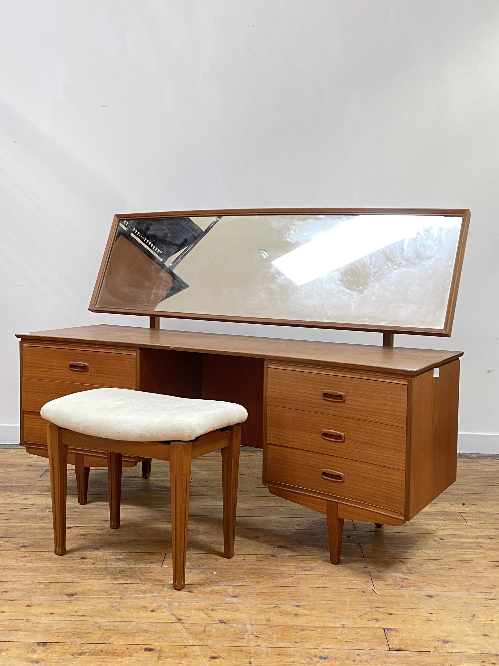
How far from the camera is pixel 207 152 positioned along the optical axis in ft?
9.95

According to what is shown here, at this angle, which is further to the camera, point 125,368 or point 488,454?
point 488,454

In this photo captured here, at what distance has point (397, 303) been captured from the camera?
2.09m

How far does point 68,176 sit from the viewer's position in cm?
310

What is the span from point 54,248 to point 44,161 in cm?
45

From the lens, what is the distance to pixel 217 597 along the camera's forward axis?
162cm

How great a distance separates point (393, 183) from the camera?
2.89 m

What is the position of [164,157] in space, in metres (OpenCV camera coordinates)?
(-0.44, -0.90, 3.05)

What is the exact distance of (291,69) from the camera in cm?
293

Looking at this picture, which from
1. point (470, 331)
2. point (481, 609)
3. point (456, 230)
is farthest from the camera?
point (470, 331)

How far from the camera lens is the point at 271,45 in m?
2.93

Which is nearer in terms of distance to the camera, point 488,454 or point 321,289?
point 321,289

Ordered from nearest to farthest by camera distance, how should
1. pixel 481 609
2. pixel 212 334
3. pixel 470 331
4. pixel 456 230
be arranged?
pixel 481 609 < pixel 456 230 < pixel 212 334 < pixel 470 331

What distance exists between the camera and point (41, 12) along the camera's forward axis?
9.89 ft

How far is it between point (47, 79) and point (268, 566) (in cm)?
261

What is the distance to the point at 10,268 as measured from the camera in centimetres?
312

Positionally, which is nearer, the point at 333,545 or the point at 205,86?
the point at 333,545

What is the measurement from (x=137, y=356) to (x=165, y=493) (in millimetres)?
661

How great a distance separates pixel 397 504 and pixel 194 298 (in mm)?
1222

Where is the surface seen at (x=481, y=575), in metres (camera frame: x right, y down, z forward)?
(0.69, 0.72, 1.77)

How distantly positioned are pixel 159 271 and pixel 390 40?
62.0 inches

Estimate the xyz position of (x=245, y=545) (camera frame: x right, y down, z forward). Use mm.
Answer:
(-13, 703, 1966)

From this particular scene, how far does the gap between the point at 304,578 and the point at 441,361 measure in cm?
76
